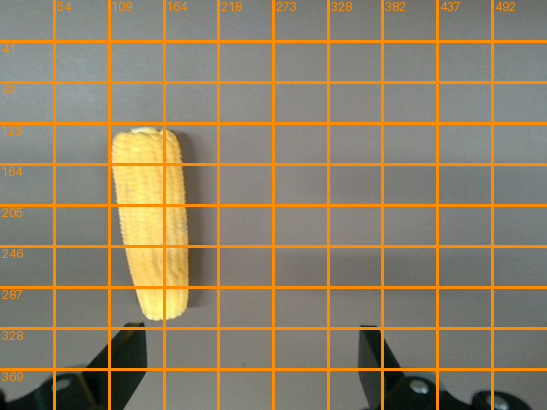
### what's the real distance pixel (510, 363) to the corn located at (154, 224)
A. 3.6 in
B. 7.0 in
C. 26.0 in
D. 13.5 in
D

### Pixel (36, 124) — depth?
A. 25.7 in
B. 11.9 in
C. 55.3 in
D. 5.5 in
B

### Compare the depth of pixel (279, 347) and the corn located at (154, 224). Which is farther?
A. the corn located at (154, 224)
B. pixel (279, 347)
B

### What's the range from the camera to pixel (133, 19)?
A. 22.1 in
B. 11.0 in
B

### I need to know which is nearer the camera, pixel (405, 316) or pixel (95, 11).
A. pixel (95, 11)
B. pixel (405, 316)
A

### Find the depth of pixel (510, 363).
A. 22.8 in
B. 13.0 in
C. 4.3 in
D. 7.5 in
B

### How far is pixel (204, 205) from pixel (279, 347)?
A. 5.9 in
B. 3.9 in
A

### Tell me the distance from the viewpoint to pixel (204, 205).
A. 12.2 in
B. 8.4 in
A

